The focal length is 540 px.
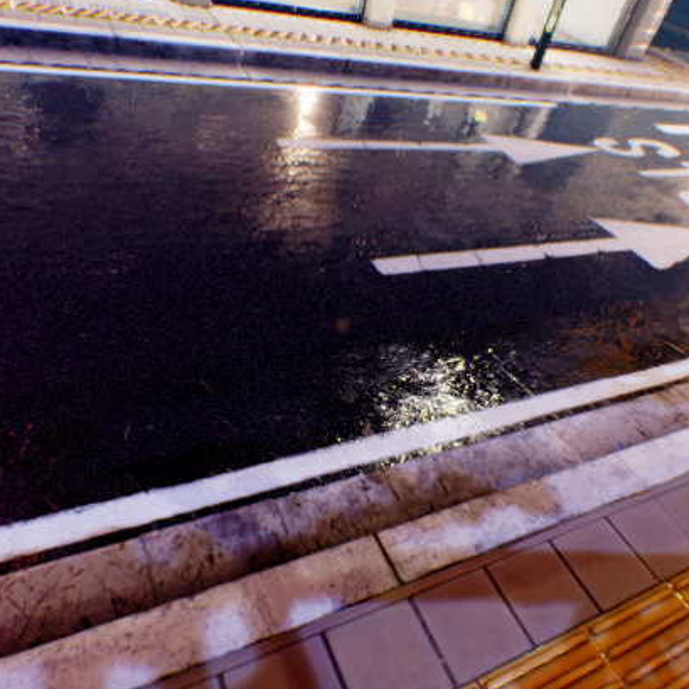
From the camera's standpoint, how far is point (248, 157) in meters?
4.96

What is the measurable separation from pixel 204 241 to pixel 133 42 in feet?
12.3

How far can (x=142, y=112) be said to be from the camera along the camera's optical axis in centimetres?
526

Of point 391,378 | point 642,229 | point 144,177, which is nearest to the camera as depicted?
point 391,378

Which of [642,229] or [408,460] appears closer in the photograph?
[408,460]

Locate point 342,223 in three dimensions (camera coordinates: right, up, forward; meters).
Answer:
(-0.01, 0.95, 4.37)

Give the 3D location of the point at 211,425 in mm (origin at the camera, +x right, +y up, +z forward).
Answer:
(-640, -396, 2590)

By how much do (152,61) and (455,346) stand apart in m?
5.14

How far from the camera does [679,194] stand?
6.53m

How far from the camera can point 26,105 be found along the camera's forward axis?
16.0ft

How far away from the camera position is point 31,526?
6.75ft

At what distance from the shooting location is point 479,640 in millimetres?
1815

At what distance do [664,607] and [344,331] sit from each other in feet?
6.98

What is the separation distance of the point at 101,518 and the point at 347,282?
221cm

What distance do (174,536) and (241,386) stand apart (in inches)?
35.5

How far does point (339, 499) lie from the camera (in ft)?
7.83

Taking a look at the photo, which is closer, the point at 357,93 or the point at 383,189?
the point at 383,189

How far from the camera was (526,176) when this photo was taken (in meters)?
5.98

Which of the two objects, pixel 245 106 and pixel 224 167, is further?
pixel 245 106

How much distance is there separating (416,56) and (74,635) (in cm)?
852

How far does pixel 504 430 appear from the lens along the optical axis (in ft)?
9.64

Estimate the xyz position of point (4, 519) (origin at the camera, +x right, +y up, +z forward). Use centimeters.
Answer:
(-131, -68, 206)

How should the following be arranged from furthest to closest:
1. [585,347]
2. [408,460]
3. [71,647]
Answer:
1. [585,347]
2. [408,460]
3. [71,647]
